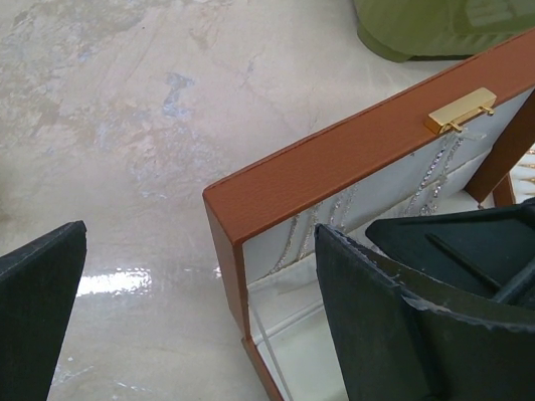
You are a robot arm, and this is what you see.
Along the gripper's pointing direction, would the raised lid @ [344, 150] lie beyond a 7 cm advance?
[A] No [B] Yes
[A]
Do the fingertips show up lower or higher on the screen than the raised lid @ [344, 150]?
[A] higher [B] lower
[B]
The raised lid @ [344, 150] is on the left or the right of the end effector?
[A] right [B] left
[A]
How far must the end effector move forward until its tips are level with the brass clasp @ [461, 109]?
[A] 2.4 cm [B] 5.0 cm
[B]
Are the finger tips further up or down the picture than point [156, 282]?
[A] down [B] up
[B]
